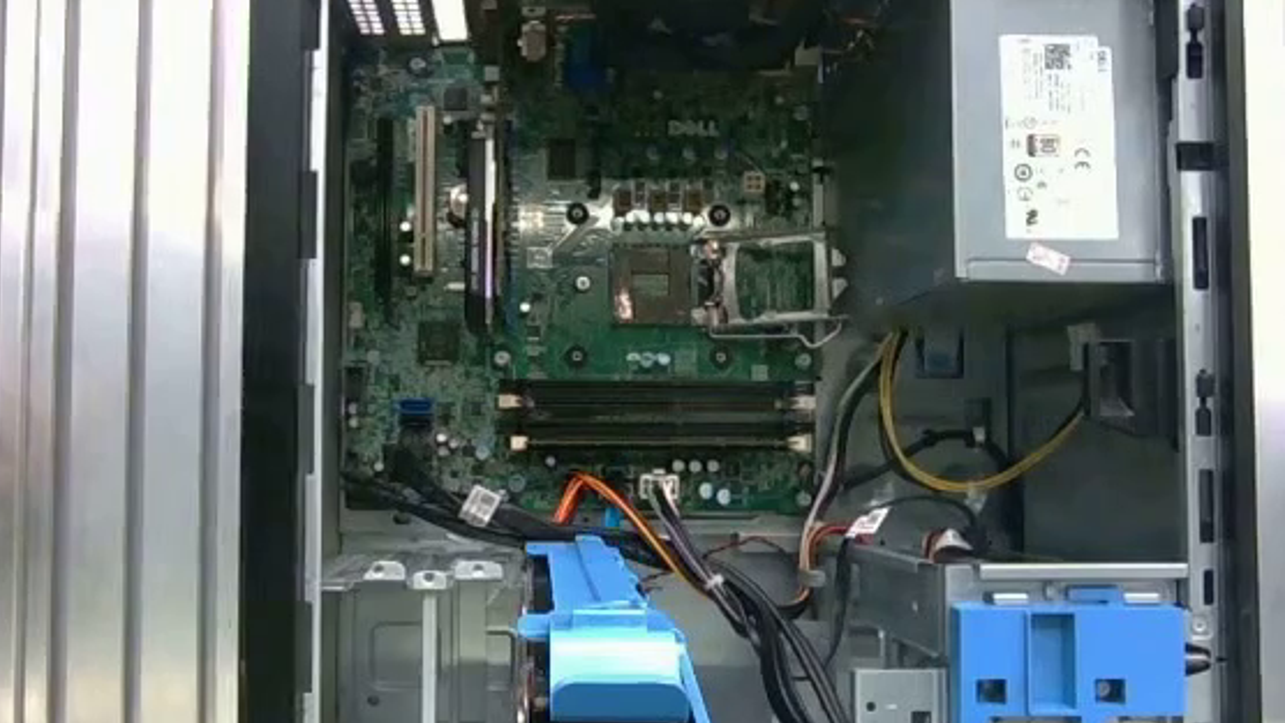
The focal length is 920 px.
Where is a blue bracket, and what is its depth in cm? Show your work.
Position in the image: (1092, 659)
Endpoints: (950, 662), (1183, 657)
Size in the image = √((1183 − 950)² + (662 − 657)²) = 233 px
Physical size ≈ 8.4 cm
Distance from the camera = focal length × physical size / size in the image = 920 × 8.4 / 233 = 33.2 cm
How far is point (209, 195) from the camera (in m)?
0.50
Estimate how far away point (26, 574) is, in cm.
48.5
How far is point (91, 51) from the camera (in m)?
0.50
